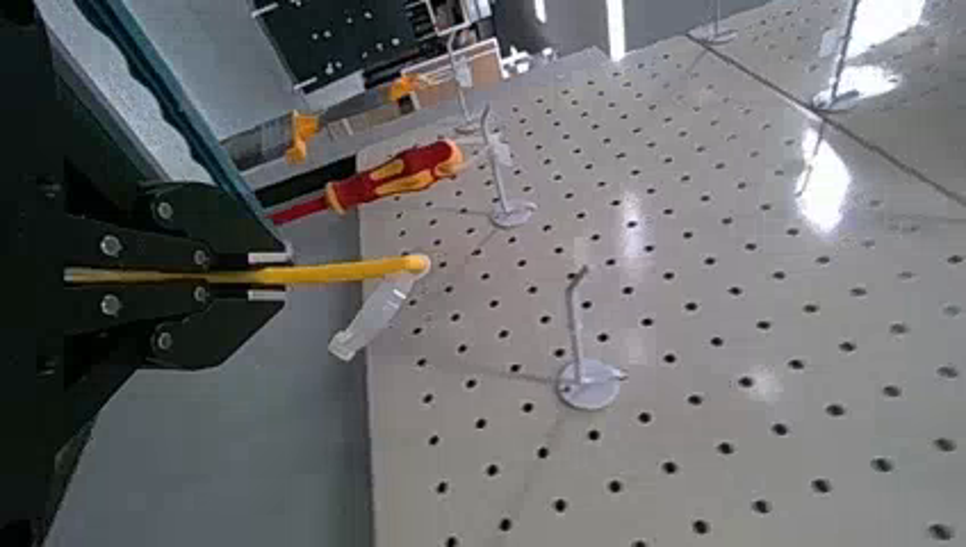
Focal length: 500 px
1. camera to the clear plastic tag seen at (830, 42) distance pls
About 46.6 cm
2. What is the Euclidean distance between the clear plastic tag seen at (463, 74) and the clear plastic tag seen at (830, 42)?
About 35.3 cm
